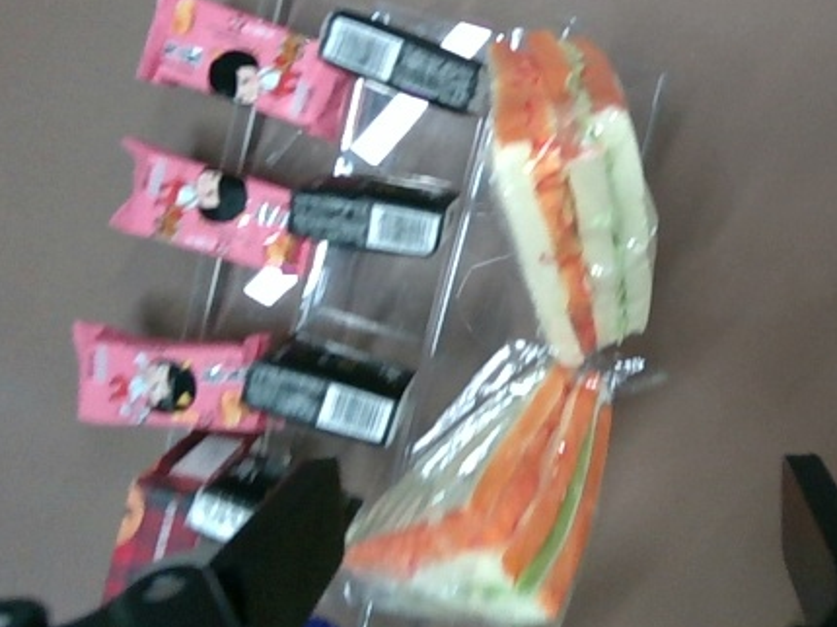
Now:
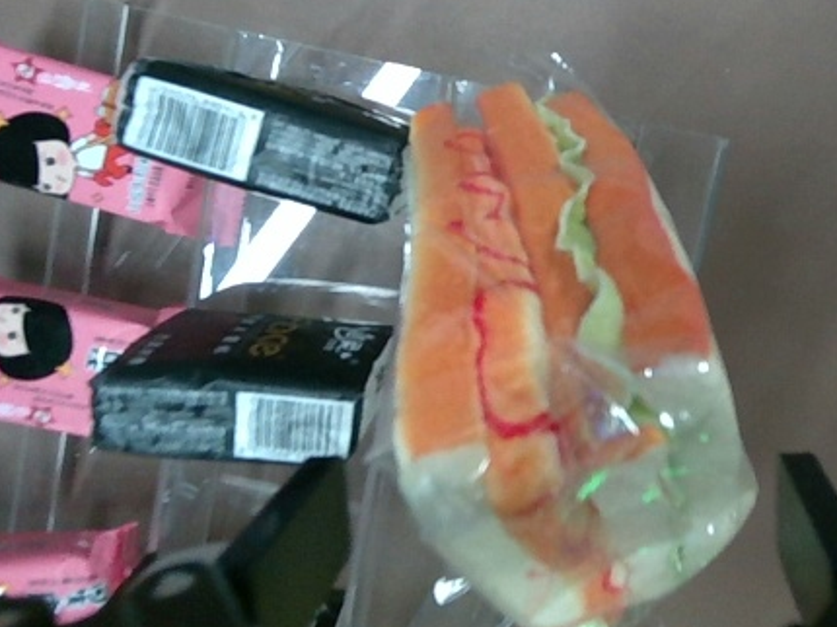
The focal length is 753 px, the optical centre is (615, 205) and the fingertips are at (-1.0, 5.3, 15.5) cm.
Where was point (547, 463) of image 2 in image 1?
[555, 162]
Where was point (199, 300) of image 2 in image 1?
[333, 175]
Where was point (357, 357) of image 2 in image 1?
[439, 199]
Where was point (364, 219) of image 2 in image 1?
[452, 108]
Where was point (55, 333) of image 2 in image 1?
[235, 195]
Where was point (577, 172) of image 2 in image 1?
[576, 65]
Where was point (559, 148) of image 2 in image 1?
[568, 57]
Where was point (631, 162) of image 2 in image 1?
[606, 63]
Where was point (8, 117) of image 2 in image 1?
[220, 53]
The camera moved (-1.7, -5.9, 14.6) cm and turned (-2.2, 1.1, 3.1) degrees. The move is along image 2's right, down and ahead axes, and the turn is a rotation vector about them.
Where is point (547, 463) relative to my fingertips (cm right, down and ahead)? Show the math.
Match in image 1: (555, 162)
Lens distortion: small
Corrected for the turn = (555, 162) rotated by (2.2, -1.1, -3.1) degrees = (537, 137)
Shift in y = 137 − 463 = -326 px
Pixels from centre = 137 − 205 = -68 px
Depth = (focal length × move down − pixels from centre × move ahead) / shift = (753 × (-5.9) − (-68) × 14.6) / (-326) = (-4442.7 − (-992.8)) / (-326) = -3449.9 / (-326) = 10.6 cm
Right of the camera = (x − centre x) × depth / focal length = (547 − 615) × 10.6 / 753 = -1.0 cm
Down from the camera = (y − centre y) × depth / focal length = (463 − 205) × 10.6 / 753 = 3.6 cm
Offset = (right, down, depth) − fingertips = (-1.0, 3.6, 10.6) − (-1.0, 5.3, 15.5) = (0.0, -1.7, -4.9) cm
If I closed now, would that point be between the fingertips? no
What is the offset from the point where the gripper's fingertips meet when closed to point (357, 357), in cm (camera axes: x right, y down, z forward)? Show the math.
Match in image 1: (439, 199)
Lens distortion: small
Corrected for the turn = (439, 199) rotated by (2.2, -1.1, -3.1) degrees = (423, 180)
Shift in y = 180 − 357 = -177 px
Pixels from centre = 180 − 205 = -25 px
Depth = (focal length × move down − pixels from centre × move ahead) / shift = (753 × (-5.9) − (-25) × 14.6) / (-177) = (-4442.7 − (-365)) / (-177) = -4077.7 / (-177) = 23.0 cm
Right of the camera = (x − centre x) × depth / focal length = (357 − 615) × 23.0 / 753 = -7.9 cm
Down from the camera = (y − centre y) × depth / focal length = (357 − 205) × 23.0 / 753 = 4.6 cm
Offset = (right, down, depth) − fingertips = (-7.9, 4.6, 23.0) − (-1.0, 5.3, 15.5) = (-6.9, -0.7, 7.5) cm
If I closed now, would that point be between the fingertips? no
